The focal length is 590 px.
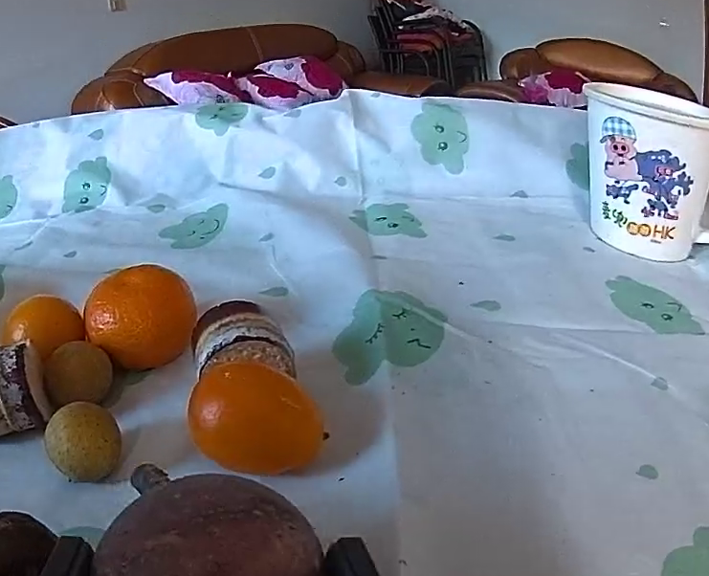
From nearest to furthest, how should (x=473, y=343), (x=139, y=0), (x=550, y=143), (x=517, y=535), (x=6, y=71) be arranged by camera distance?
(x=517, y=535) < (x=473, y=343) < (x=550, y=143) < (x=6, y=71) < (x=139, y=0)

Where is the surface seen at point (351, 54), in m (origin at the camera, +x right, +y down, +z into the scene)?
(0.053, -1.575, 3.759)

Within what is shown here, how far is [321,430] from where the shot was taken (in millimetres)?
172

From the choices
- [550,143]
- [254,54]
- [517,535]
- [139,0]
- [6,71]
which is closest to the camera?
[517,535]

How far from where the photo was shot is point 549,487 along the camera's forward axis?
0.552 feet

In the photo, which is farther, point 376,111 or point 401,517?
point 376,111

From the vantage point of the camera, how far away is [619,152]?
1.074ft

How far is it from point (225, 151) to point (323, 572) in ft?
1.27

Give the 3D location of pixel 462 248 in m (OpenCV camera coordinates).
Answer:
(0.063, -0.024, 0.336)

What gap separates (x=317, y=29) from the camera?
3.62m

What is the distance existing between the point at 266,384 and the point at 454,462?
63 millimetres

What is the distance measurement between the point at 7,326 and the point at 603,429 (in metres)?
0.24

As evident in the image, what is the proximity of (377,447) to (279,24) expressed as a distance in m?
3.89

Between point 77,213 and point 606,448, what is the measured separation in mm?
391

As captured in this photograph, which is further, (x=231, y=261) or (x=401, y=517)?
(x=231, y=261)

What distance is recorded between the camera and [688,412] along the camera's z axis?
0.20 meters

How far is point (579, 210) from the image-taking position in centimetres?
41.0

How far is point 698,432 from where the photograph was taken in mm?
194

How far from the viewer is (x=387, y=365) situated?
0.22 meters

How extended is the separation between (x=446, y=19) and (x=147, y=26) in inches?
83.81

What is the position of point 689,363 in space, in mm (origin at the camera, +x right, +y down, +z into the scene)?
(155, 25, 235)

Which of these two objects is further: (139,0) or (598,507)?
(139,0)

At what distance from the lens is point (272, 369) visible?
0.18m
